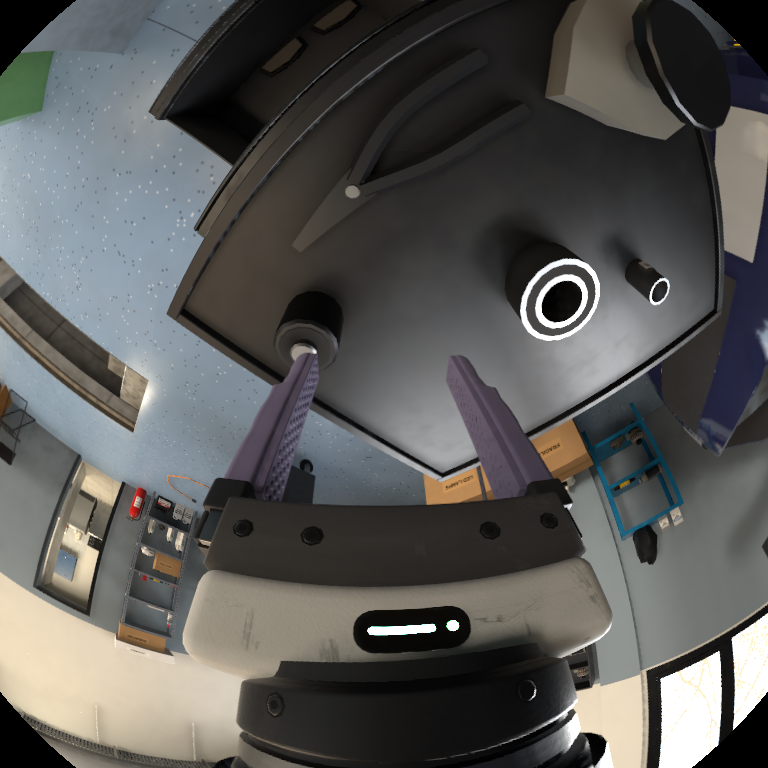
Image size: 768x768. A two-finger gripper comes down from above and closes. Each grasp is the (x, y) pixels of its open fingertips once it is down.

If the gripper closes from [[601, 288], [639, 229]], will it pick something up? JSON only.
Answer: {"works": false, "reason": "misses"}

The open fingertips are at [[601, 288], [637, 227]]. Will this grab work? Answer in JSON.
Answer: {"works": false, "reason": "misses"}

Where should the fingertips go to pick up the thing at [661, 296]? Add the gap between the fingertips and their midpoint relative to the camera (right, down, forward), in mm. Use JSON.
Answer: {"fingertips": [[627, 296], [652, 254]], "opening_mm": 49, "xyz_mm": [235, -99, 187]}

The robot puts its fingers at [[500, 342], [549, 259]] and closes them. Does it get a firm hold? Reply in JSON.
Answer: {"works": false, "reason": "finger_hits_object"}

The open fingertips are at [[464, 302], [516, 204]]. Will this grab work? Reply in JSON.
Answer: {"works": false, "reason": "misses"}

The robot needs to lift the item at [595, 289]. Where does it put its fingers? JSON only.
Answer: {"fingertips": [[510, 322], [583, 248]]}

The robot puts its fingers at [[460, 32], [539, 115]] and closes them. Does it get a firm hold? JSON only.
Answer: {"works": false, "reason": "slips"}

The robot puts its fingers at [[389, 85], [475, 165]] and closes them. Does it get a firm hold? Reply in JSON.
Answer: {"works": true}

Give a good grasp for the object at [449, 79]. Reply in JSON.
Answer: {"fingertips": [[352, 118], [431, 193]]}

